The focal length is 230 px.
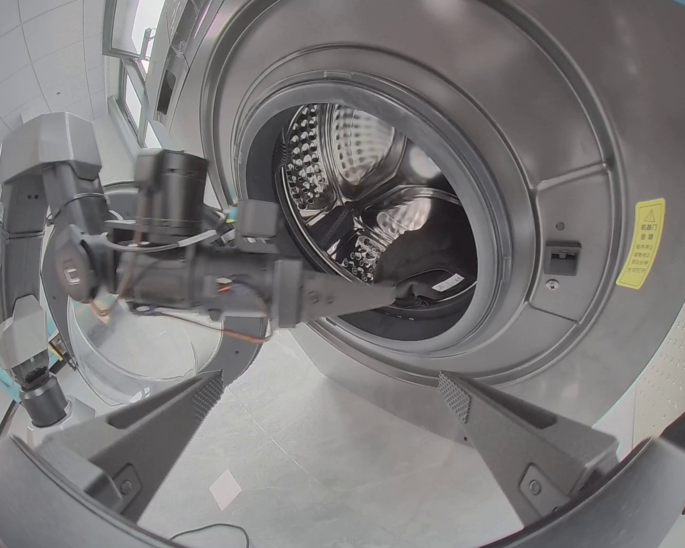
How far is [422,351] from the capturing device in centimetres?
26.0

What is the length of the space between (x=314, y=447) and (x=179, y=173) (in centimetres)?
61.6

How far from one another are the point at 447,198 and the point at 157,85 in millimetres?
518

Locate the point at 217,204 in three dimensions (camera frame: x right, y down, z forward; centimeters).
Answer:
(-21.3, -11.7, 35.1)

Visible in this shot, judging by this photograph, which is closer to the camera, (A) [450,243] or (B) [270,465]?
(A) [450,243]

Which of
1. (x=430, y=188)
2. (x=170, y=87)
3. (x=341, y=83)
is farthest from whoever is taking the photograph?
(x=430, y=188)

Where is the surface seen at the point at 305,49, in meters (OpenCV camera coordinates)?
(-0.022, -0.152, 0.114)

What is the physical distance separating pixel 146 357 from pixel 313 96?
50.9 centimetres

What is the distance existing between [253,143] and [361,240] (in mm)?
414

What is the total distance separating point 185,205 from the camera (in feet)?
0.436

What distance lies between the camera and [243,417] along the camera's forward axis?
0.620 m

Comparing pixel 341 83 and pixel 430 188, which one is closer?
pixel 341 83

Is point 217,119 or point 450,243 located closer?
point 217,119

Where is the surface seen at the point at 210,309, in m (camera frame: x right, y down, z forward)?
(-0.093, 0.026, 0.150)

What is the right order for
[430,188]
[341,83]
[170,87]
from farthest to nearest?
[430,188] → [170,87] → [341,83]

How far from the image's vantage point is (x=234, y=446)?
0.539 m

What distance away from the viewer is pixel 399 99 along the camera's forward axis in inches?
4.28

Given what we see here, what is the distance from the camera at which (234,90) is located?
17.1cm

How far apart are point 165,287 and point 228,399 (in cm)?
75.4

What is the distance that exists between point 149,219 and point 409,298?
0.278 meters

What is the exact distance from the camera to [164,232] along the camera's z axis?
0.129 m

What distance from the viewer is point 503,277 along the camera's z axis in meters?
0.142

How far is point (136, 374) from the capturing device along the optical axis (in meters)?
0.341
